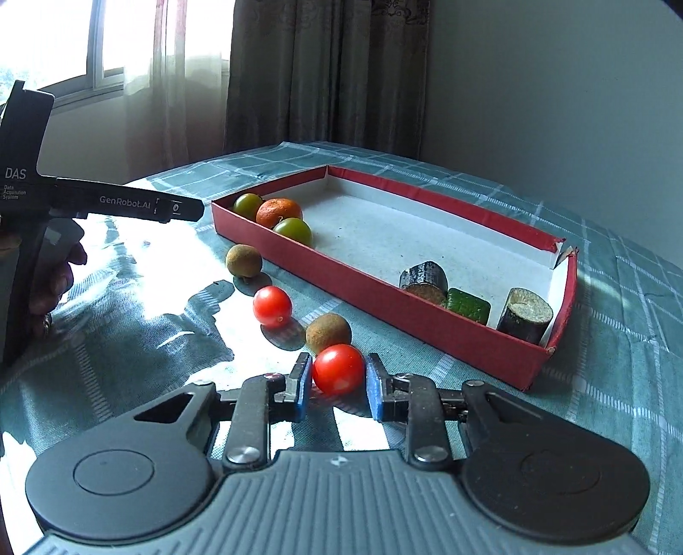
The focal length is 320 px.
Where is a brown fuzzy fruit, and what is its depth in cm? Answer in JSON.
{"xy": [328, 332], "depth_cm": 17.3}
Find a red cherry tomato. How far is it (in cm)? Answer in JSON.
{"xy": [338, 368], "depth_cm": 15.0}
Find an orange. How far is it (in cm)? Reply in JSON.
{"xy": [278, 212], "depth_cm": 28.0}
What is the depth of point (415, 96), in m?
1.17
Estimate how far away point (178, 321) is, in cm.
19.5
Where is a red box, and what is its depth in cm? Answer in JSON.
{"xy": [427, 316], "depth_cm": 18.2}
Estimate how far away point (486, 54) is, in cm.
87.7
